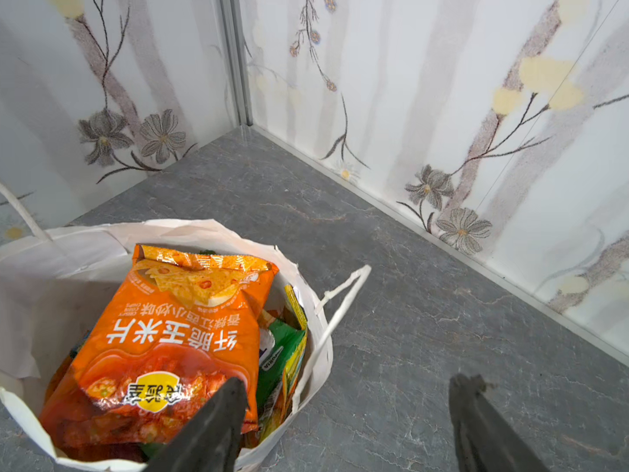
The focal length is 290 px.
how far forward must the claw go to be level with the green-yellow packet @ <282, 359>
(in m) Reply in plain English. Answer: The approach depth from the fingertips to the green-yellow packet @ <282, 359> is about 0.110 m.
Along the approach axis only, how far from the fingertips to the orange snack packet @ <169, 337> (m)? Reply in plain English. Answer: The gripper's remaining advance to be level with the orange snack packet @ <169, 337> is 0.091 m.
Do I correct left or right to get aligned with the green-yellow packet @ <282, 359>? Reply in plain English. Answer: For alignment with the green-yellow packet @ <282, 359>, the direction of travel is left.
The orange snack packet @ <169, 337> is on the left or the right of the end effector? Reply in plain English. Answer: In the photo, the orange snack packet @ <169, 337> is found to the left of the gripper.
